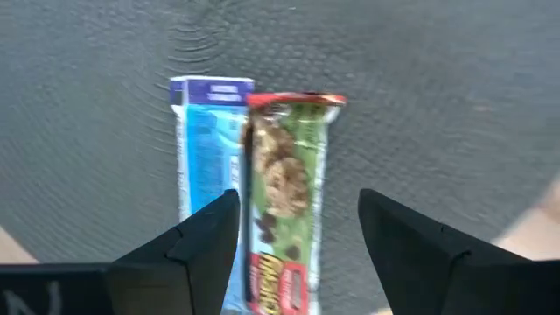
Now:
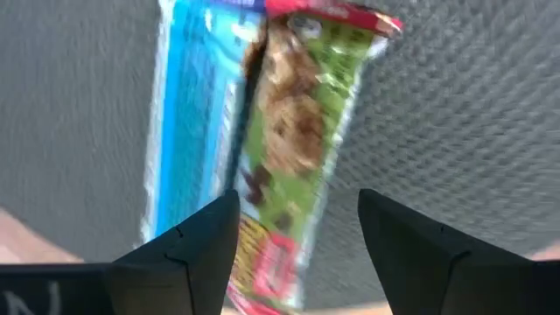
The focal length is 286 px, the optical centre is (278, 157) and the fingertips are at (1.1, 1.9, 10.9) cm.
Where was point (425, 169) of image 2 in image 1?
[393, 190]
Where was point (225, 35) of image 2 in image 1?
[224, 125]
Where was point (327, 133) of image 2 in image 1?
[310, 179]
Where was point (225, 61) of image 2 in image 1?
[227, 142]
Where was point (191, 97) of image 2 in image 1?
[207, 171]
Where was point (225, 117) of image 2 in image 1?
[233, 181]
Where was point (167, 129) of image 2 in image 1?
[193, 197]
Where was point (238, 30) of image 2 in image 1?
[232, 120]
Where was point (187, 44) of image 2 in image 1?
[199, 134]
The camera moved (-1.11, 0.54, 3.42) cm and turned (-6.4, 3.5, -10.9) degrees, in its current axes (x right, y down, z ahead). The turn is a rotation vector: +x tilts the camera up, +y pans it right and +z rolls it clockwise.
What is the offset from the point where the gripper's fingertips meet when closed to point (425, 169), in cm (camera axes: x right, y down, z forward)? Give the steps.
Same point in image 1: (393, 190)
Lens distortion: small
With the camera's turn undone = (393, 190) rotated by (6.4, -3.5, 10.9) degrees = (367, 177)
Parallax in x = 367 - 425 = -58 px
Pixels from centre = 367 - 278 = 89 px
Depth = (focal length · move right - pixels from centre · move ahead) / parallax = (286 · (-1.11) - 89 · 3.42) / (-58) = (-317.46 - 304.38) / (-58) = -621.84 / (-58) = 10.7 cm
Right of the camera = (x - centre x) · depth / focal length = (425 - 278) · 10.7 / 286 = 5.5 cm
Down from the camera = (y - centre y) · depth / focal length = (169 - 157) · 10.7 / 286 = 0.4 cm
From the fingertips = (right, down, depth) - fingertips = (5.5, 0.4, 10.7) - (1.1, 1.9, 10.9) = (4.4, -1.5, -0.2) cm
Between the fingers? maybe
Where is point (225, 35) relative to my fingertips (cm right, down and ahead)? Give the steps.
Same point in image 1: (224, 125)
Lens distortion: small
With the camera's turn undone = (224, 125) rotated by (6.4, -3.5, 10.9) degrees = (215, 80)
Parallax in y = 80 - 35 = 45 px
Pixels from centre = 80 - 157 = -77 px
Depth = (focal length · move down - pixels from centre · move ahead) / parallax = (286 · 0.54 - (-77) · 3.42) / 45 = (154.44 - (-263.34)) / 45 = 417.78 / 45 = 9.3 cm
Right of the camera = (x - centre x) · depth / focal length = (225 - 278) · 9.3 / 286 = -1.7 cm
Down from the camera = (y - centre y) · depth / focal length = (35 - 157) · 9.3 / 286 = -4.0 cm
From the fingertips = (right, down, depth) - fingertips = (-1.7, -4.0, 9.3) - (1.1, 1.9, 10.9) = (-2.8, -5.9, -1.6) cm
Between the fingers? no
